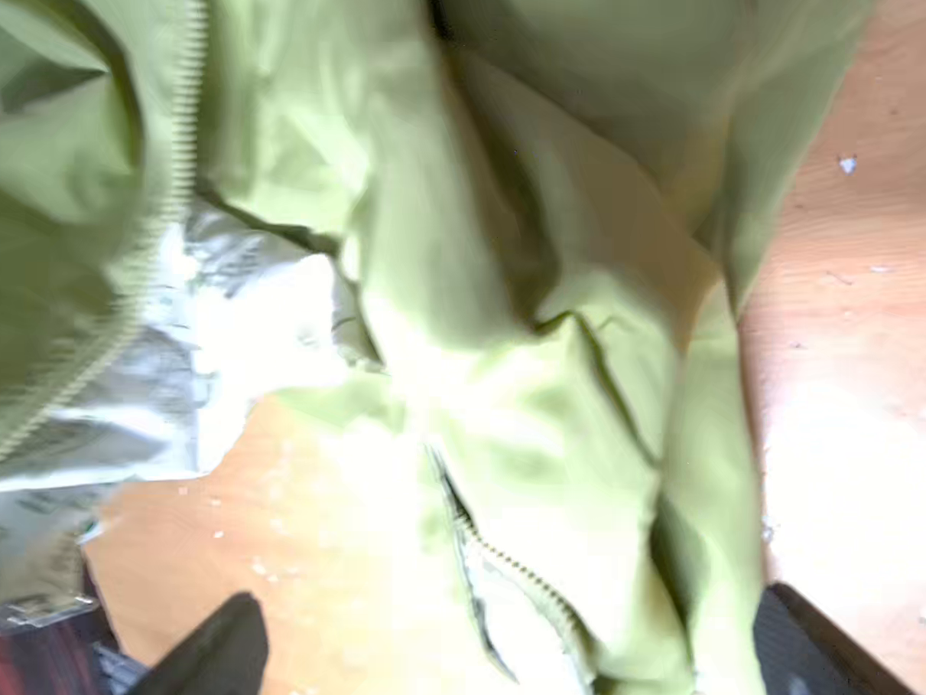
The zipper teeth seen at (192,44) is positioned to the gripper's left.
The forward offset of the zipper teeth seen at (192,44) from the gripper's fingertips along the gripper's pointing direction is 15.0 centimetres.
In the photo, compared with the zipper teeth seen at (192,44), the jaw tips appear lower.
